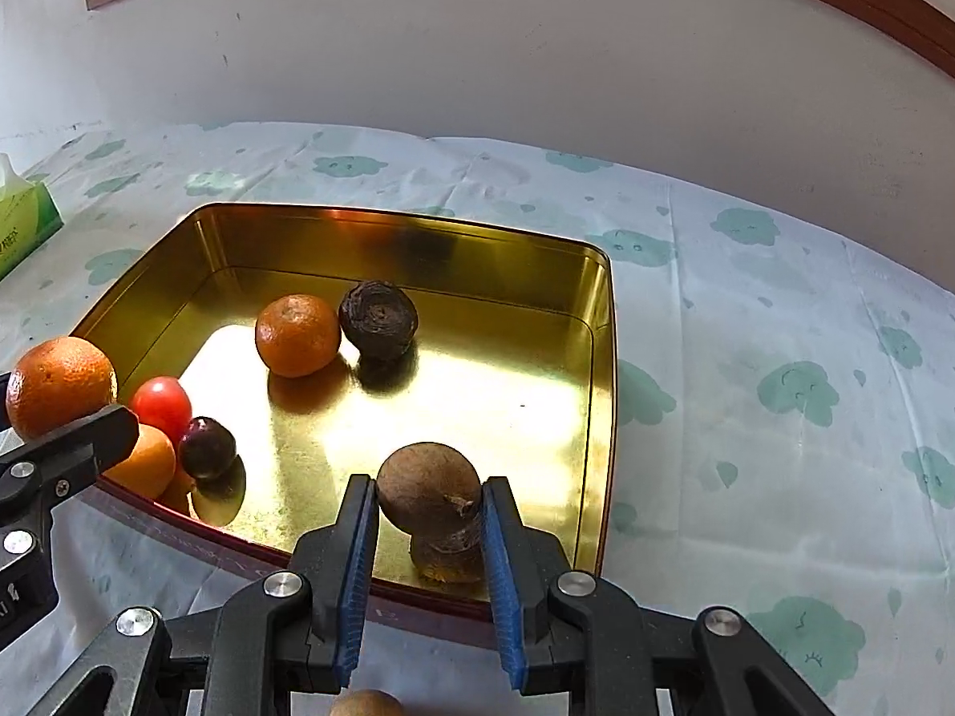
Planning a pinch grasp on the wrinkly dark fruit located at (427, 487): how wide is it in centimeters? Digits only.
2.4
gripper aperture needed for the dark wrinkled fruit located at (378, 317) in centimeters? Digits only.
3.5
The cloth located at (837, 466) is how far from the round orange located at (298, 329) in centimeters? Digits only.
28.2
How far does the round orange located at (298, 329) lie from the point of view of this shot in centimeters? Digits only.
21.9
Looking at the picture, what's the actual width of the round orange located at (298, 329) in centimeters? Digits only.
4.1
